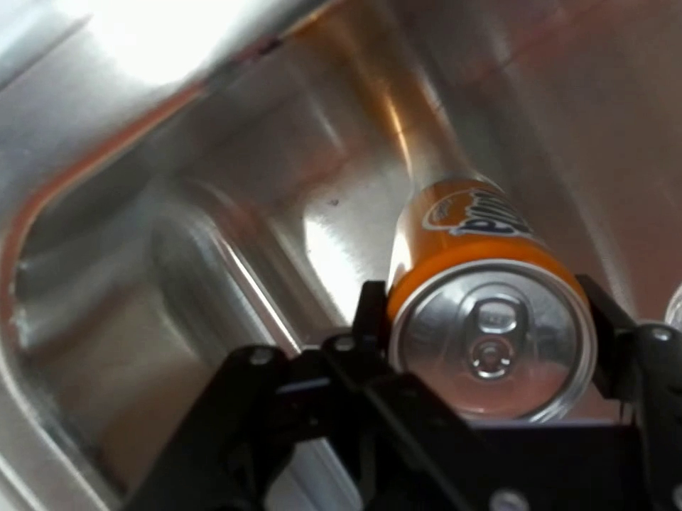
Operator: Can you tell how far the sink walls at (84, 163) is from the camera?
Options: 13.1 cm | 3.4 cm | 1.8 cm | 6.7 cm
Robot: 13.1 cm
Operator: Can you tell how far the can at (489, 341) is from the camera?
Options: 9.7 cm | 6.9 cm | 13.6 cm
Robot: 13.6 cm
Operator: Can you tell how far pixel (207, 326) is from the camera?
Options: 56.2 cm | 22.6 cm | 35.7 cm
Robot: 22.6 cm
Operator: Can you tell how far pixel (35, 101) is from the camera?
Options: 8.6 cm | 12.6 cm | 5.9 cm | 18.3 cm
Robot: 12.6 cm
Operator: Can you tell how far pixel (621, 468) is from the camera?
Options: 8.1 cm | 16.6 cm
Robot: 8.1 cm
Operator: Can you tell how far pixel (25, 325) is from the camera?
Options: 15.7 cm | 33.7 cm
Robot: 15.7 cm
